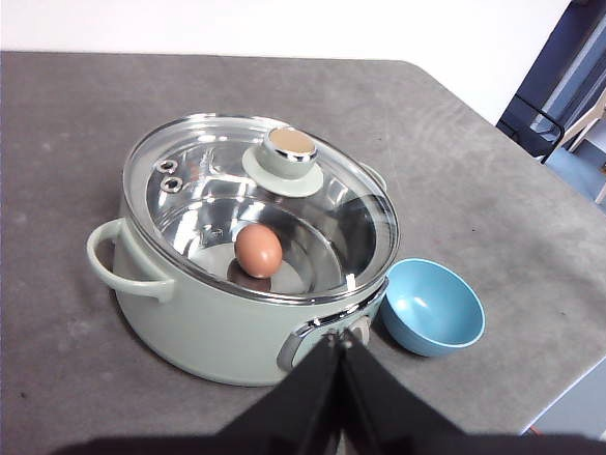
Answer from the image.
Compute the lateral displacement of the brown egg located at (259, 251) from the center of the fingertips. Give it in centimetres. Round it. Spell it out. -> Seven centimetres left
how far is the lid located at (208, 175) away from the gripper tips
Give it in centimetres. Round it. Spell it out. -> Thirty-six centimetres
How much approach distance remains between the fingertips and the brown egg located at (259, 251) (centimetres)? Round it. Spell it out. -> Twenty-nine centimetres
